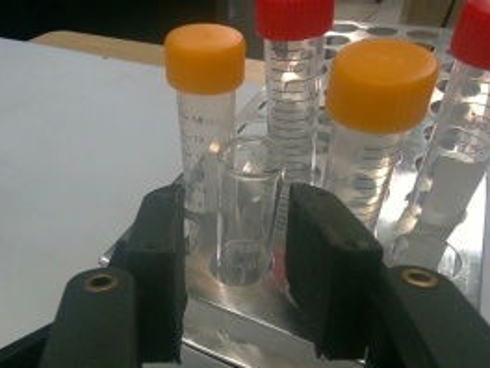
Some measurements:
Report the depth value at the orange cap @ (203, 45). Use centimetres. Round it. 10 cm.
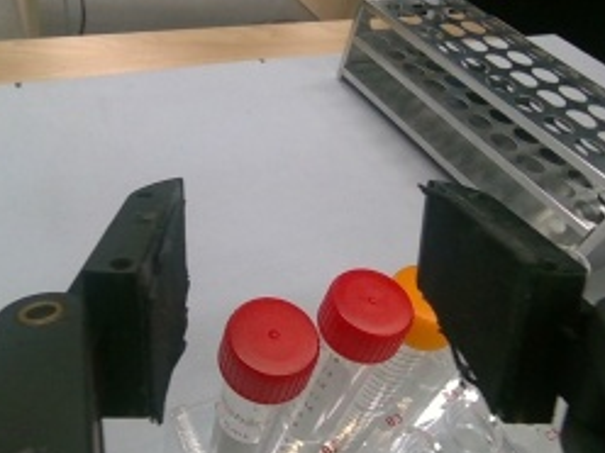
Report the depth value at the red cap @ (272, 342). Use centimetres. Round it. 11 cm.
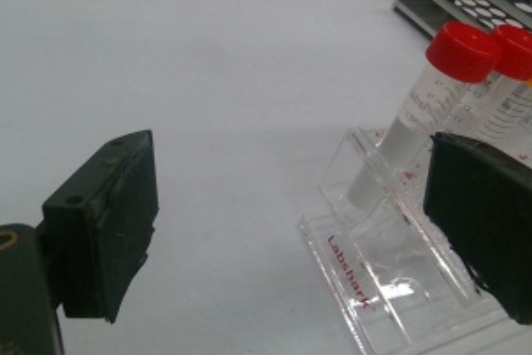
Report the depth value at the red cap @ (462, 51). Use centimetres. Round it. 12 cm.
